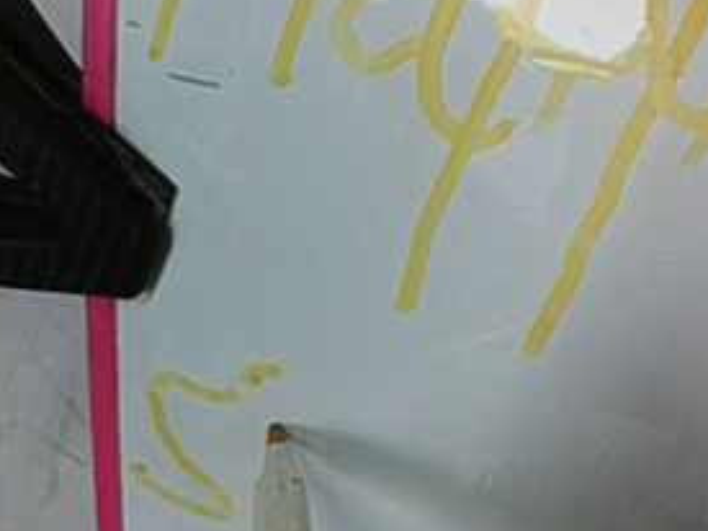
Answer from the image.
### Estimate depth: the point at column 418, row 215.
12.4 centimetres

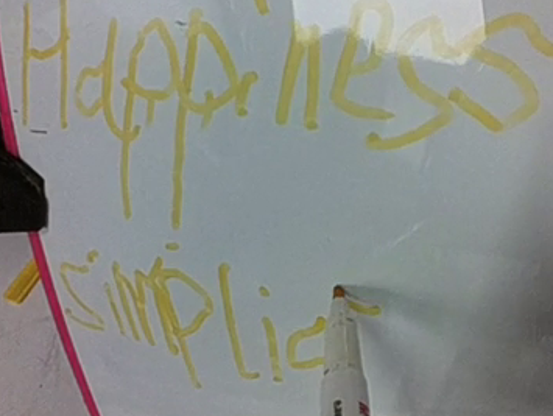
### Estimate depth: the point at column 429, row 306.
13.5 centimetres

